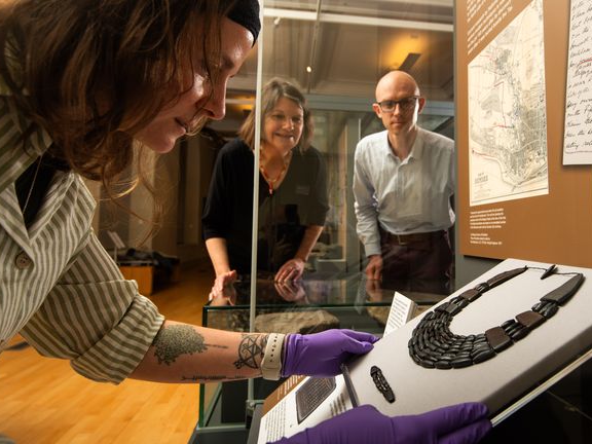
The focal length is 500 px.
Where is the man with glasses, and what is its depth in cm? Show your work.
Location: (404, 190)
Opposite edges: (396, 71), (410, 279)
Apparent size = sqrt((410 - 396)^2 + (279 - 71)^2) = 208 px
Real size ≈ 73.9 cm
Depth = focal length * real size / apparent size = 500 * 73.9 / 208 = 177.6 cm
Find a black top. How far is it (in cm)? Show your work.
Location: (272, 209)
Opposite edges: (204, 233), (326, 178)
Apparent size = sqrt((326 - 204)^2 + (233 - 178)^2) = 134 px
Real size ≈ 51.7 cm
Depth = focal length * real size / apparent size = 500 * 51.7 / 134 = 192.9 cm
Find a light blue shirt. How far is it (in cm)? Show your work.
Location: (403, 187)
Opposite edges: (358, 232), (451, 140)
Apparent size = sqrt((451 - 358)^2 + (232 - 140)^2) = 131 px
Real size ≈ 46.4 cm
Depth = focal length * real size / apparent size = 500 * 46.4 / 131 = 177.1 cm
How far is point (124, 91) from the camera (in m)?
0.761
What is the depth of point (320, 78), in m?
1.936
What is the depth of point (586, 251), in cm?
92.1
